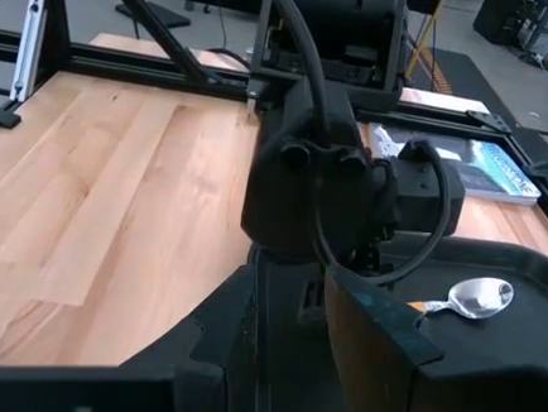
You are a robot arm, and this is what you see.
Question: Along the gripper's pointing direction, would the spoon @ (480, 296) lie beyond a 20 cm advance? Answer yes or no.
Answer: Yes

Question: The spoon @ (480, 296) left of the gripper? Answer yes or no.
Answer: No

